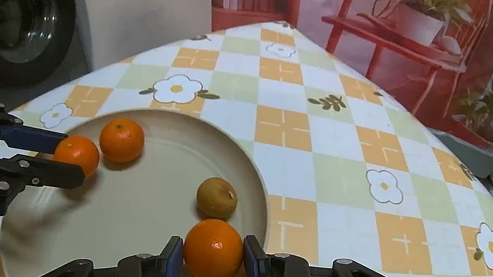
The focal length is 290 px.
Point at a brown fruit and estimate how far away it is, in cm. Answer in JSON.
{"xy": [216, 198], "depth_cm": 18.9}
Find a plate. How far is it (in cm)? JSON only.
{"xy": [125, 211], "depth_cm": 20.7}
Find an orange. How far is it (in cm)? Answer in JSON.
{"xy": [212, 244], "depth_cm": 13.3}
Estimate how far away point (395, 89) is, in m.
0.664
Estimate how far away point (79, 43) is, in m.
1.061
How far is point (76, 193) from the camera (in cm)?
21.5
